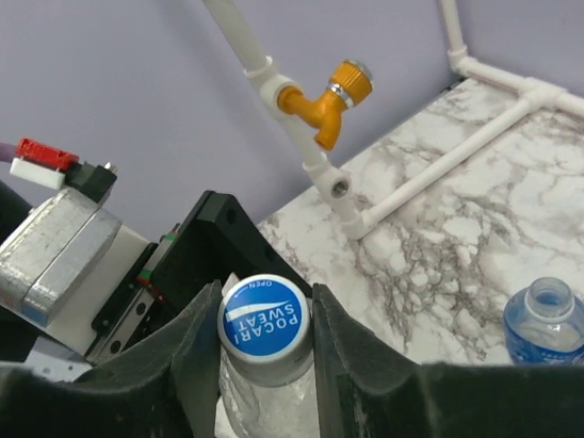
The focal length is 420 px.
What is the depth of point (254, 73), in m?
0.44
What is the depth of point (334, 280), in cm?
64.3
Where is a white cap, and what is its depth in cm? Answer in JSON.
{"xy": [264, 315], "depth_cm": 12.3}
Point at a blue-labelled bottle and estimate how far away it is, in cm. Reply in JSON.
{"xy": [548, 322], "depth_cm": 30.0}
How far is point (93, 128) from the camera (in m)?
0.61
